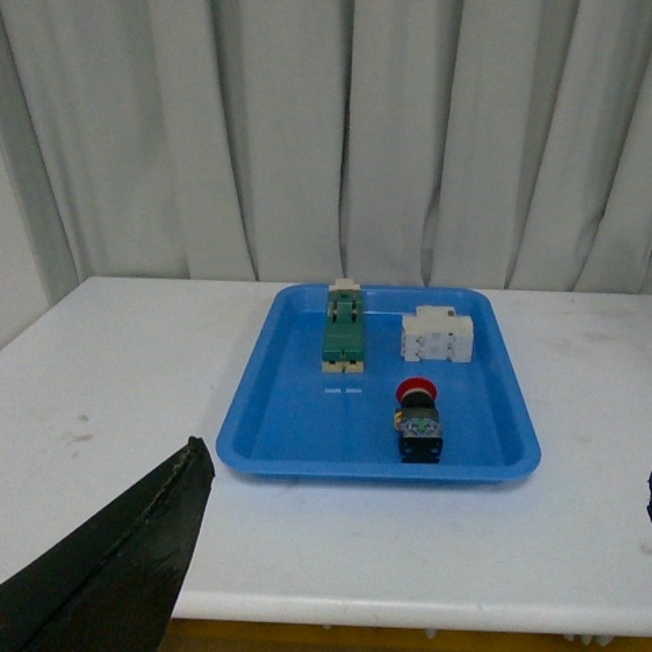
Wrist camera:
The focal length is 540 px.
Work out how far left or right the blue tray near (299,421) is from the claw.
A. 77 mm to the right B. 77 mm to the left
B
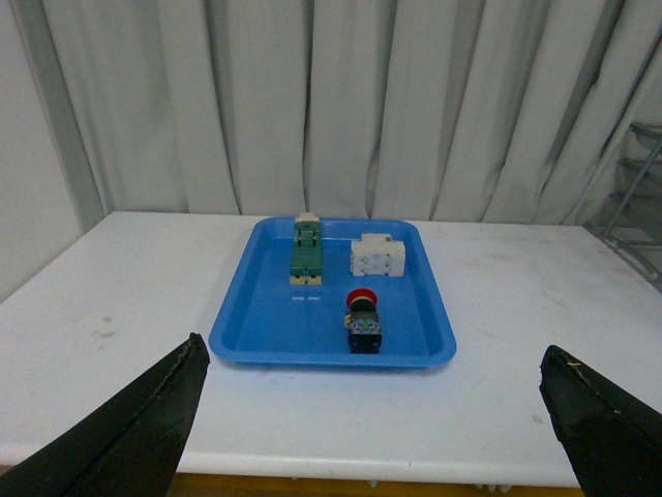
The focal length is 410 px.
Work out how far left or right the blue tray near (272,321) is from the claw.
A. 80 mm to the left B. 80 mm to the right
A
